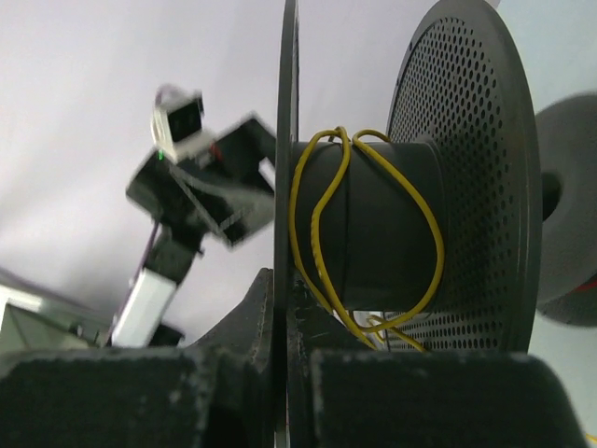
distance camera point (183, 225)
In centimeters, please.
approximately 48.9cm
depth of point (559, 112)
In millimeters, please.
approximately 380mm
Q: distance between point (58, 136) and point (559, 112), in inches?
approximately 34.3in
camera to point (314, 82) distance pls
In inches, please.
approximately 32.1in
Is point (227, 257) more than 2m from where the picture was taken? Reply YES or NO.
NO
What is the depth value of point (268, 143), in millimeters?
approximately 431mm
